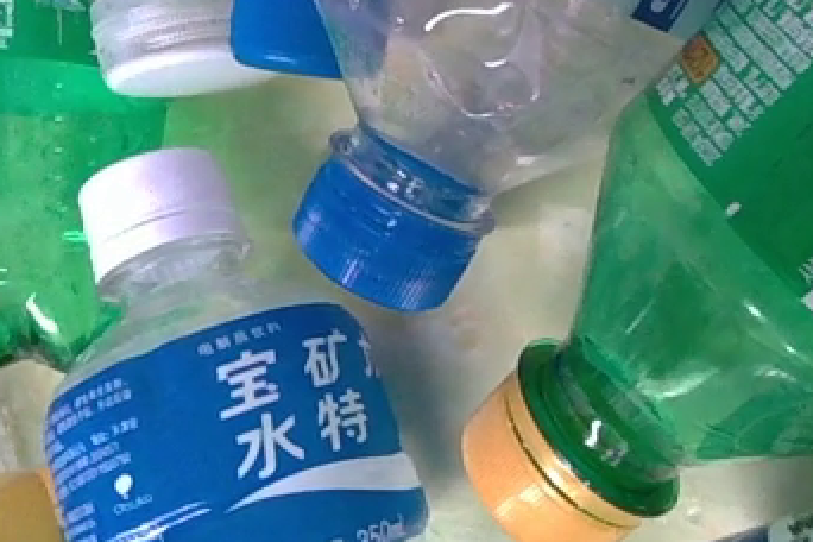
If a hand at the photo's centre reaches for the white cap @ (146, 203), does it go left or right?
Left
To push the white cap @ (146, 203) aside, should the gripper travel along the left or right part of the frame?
Left
